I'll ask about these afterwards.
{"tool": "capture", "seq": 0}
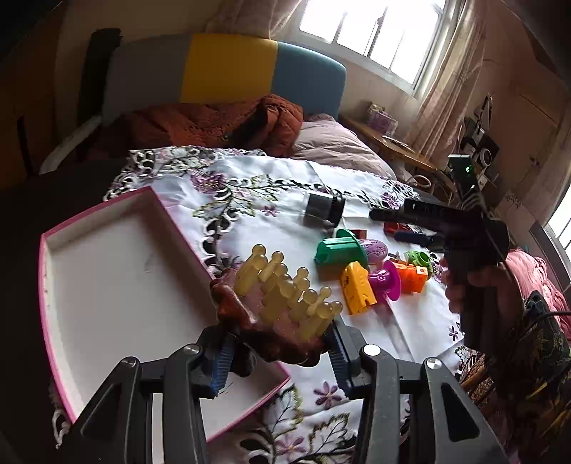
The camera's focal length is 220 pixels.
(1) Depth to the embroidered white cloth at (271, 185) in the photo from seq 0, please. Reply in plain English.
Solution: Approximately 15.8 inches.
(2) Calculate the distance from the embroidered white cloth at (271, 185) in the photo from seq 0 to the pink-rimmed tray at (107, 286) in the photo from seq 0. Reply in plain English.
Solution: Somewhere around 12.6 inches.
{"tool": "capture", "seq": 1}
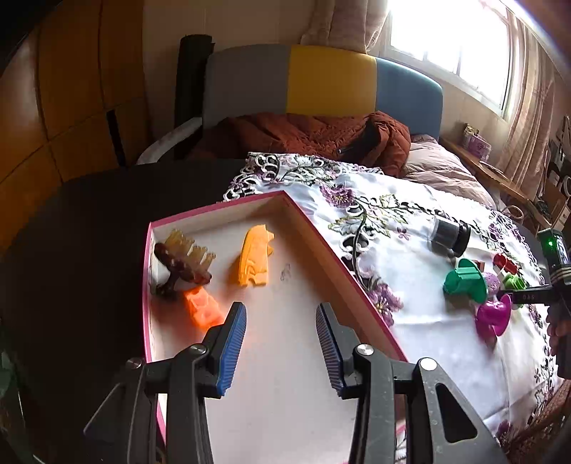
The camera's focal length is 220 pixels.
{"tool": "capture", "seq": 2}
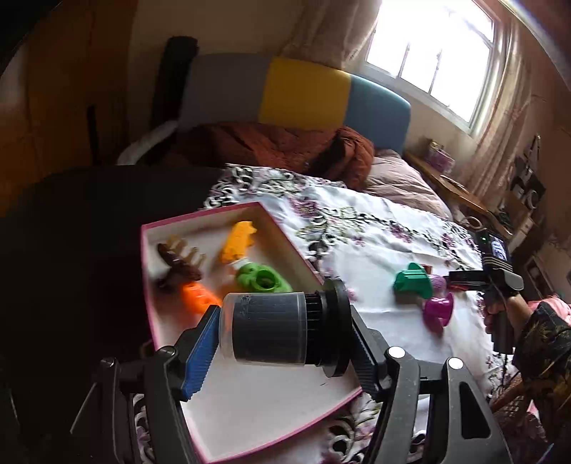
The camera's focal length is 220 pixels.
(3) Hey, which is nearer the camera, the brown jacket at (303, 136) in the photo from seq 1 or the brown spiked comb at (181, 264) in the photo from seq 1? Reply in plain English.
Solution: Should be the brown spiked comb.
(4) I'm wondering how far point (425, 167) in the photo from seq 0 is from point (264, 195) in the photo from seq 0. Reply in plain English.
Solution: Close to 46.6 inches.
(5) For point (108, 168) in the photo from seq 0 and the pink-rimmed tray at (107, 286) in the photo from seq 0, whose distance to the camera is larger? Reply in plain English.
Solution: Point (108, 168) in the photo from seq 0, it's more distant.
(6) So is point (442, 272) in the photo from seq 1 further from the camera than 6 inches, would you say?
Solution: yes
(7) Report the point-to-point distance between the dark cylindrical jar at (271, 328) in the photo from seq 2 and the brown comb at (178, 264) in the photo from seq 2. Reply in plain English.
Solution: approx 6.1 inches
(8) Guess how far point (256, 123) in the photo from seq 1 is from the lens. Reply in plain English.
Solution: 27.2 inches or so.
